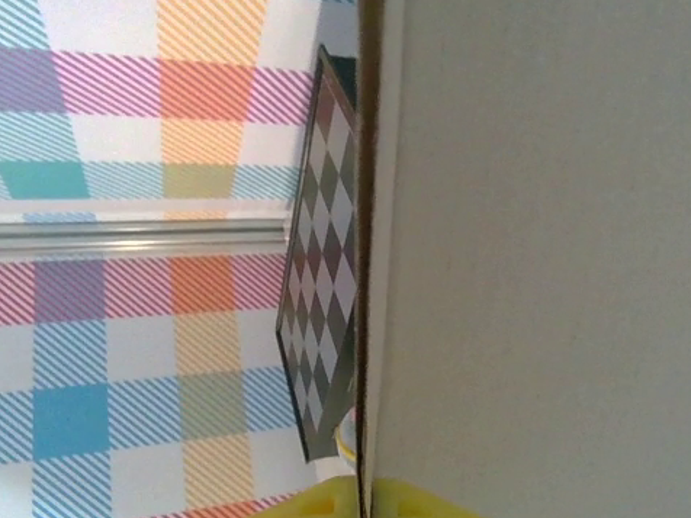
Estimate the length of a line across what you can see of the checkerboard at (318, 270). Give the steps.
Actual size ≈ 36.9 cm
Edge pixels: (309, 457), (330, 59)
Size in pixels = √((330 − 309)² + (457 − 59)²) = 399 px
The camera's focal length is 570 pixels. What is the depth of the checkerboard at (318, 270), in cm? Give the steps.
Depth = focal length × actual size ÷ size in pixels = 570 × 36.9 ÷ 399 = 52.7 cm
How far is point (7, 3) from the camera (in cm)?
43.6
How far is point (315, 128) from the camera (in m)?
0.48
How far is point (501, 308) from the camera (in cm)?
13.1
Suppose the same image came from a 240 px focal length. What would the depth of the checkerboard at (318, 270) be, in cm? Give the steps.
Depth = focal length × actual size ÷ size in pixels = 240 × 36.9 ÷ 399 = 22.2 cm
